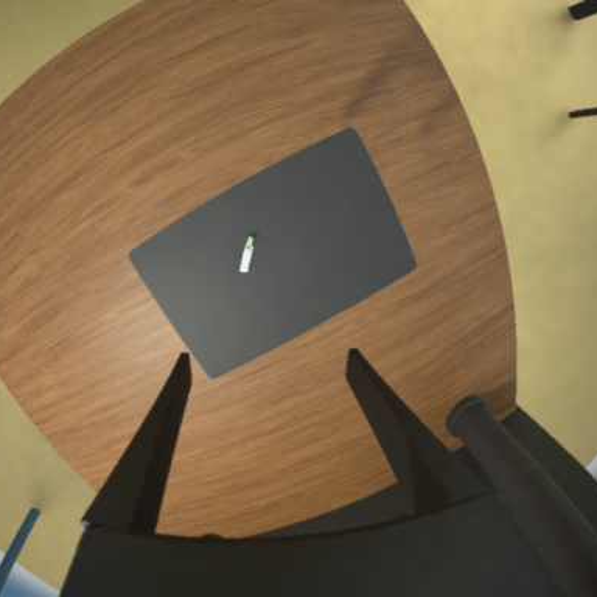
<question>Can you tell me the distance from the gripper's fingers to the battery near (247, 254)? Report lengths in cm.</question>
<answer>25.2 centimeters</answer>
<question>How distant is pixel (114, 50) from the gripper fingertips? Report lengths in cm.</question>
<answer>44.5 centimeters</answer>
<question>Is the target, pixel (303, 28), left or right of where the fingers are?</question>
<answer>right</answer>
<question>In order to align with pixel (288, 83), should the arm translate left or right?</question>
<answer>right</answer>
<question>Quick check: fingertips to pixel (303, 28), along the approach axis, how far? Report lengths in cm.</question>
<answer>26.5 centimeters</answer>
<question>What is the remaining forward travel for the fingers to reach pixel (288, 83)? Report lengths in cm.</question>
<answer>26.4 centimeters</answer>
